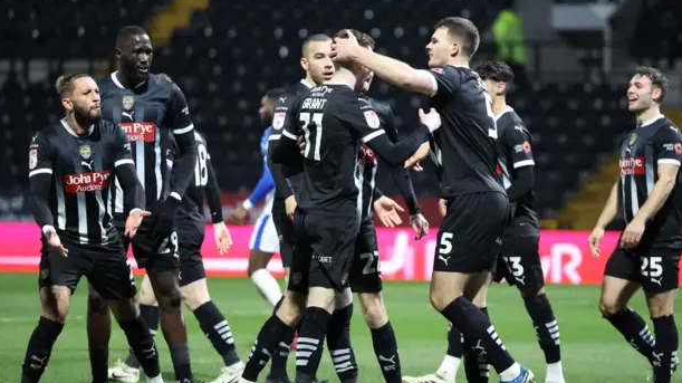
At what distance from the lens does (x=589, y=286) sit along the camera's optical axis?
99.9 ft

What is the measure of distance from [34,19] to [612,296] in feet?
95.8

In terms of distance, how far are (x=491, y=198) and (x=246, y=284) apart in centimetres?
1749

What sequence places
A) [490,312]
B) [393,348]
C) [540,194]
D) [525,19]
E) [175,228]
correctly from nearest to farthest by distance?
[393,348]
[175,228]
[490,312]
[540,194]
[525,19]

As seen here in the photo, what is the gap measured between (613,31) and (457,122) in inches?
1231

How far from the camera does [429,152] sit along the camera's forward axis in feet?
46.2

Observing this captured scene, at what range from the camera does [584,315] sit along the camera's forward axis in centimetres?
2496

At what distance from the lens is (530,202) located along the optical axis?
16279mm

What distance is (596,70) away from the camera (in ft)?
133

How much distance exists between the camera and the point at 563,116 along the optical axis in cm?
3940

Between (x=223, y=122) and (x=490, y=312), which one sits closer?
(x=490, y=312)

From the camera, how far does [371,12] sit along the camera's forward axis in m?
41.9

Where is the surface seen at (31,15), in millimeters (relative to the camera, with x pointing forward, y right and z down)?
(43824, -5471, -3121)

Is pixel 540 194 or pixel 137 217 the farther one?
pixel 540 194

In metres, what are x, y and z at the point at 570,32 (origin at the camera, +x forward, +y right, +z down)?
(47.62, 4.42, -3.05)

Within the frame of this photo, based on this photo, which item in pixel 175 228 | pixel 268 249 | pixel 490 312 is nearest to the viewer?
pixel 175 228

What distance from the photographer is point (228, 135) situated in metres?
39.4

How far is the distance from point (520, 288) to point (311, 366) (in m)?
3.28

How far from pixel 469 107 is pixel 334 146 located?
78cm

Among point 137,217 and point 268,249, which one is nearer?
point 137,217

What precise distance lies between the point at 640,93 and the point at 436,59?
230 cm

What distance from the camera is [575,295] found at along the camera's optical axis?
2856 centimetres

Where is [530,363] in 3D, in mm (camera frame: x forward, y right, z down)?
(18543, 1421, 1288)
